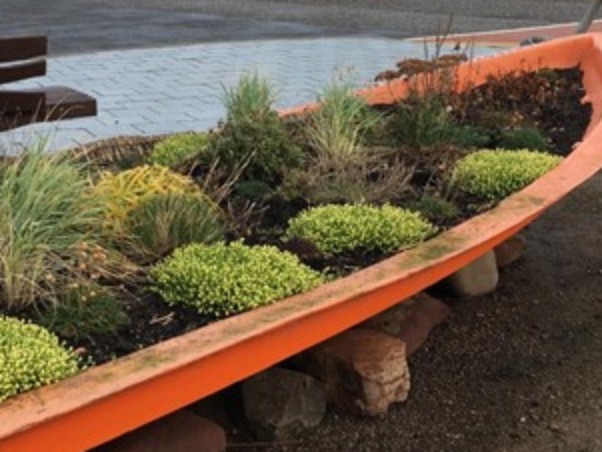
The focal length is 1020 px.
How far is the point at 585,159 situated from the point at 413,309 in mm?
1018

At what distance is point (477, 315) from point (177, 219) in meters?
1.49

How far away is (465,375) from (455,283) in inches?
28.2

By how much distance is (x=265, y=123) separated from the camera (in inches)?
184

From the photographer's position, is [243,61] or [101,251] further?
[243,61]

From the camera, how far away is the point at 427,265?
333 cm

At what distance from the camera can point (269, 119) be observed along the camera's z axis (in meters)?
4.74

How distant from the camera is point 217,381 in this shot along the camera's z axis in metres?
2.75

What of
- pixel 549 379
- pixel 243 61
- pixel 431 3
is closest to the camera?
pixel 549 379

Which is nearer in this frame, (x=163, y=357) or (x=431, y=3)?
(x=163, y=357)

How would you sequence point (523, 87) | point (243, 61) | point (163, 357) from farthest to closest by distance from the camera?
1. point (243, 61)
2. point (523, 87)
3. point (163, 357)

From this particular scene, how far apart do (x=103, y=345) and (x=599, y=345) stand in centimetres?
220

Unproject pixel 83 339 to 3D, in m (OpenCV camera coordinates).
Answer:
(-0.63, 0.33, 2.94)

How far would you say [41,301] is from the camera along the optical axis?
3.14m

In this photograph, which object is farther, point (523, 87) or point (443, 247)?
point (523, 87)

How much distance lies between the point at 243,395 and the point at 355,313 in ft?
1.81

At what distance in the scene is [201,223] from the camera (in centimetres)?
373

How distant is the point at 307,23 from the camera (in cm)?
1417

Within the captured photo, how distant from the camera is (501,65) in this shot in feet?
21.0

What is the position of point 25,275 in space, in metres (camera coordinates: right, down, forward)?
(-0.85, 0.15, 3.10)

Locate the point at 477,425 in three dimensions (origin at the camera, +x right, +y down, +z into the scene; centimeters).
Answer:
(60, 68, 355)

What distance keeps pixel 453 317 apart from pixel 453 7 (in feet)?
43.7

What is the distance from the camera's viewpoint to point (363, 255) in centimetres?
373
